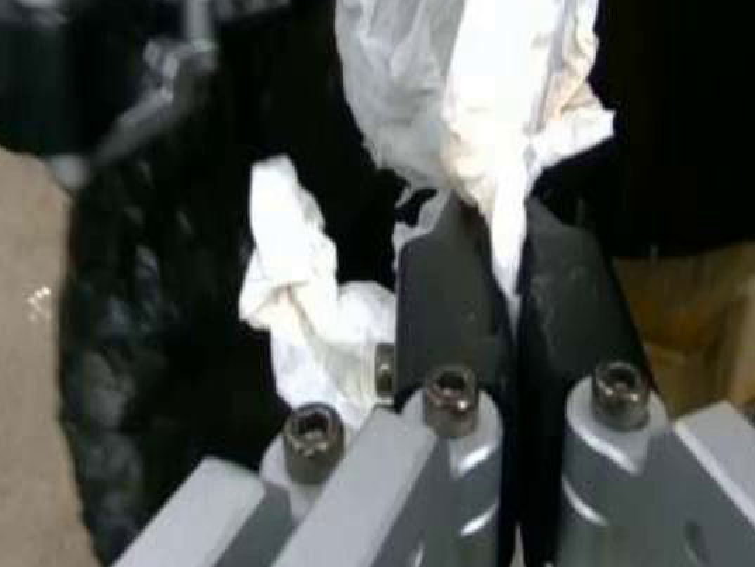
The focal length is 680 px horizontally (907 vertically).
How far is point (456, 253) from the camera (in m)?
0.117
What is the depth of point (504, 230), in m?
0.117
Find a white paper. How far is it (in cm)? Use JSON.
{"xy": [467, 9], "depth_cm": 12.6}
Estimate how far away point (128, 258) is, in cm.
20.0
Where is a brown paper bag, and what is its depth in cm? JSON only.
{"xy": [738, 322], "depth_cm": 23.8}
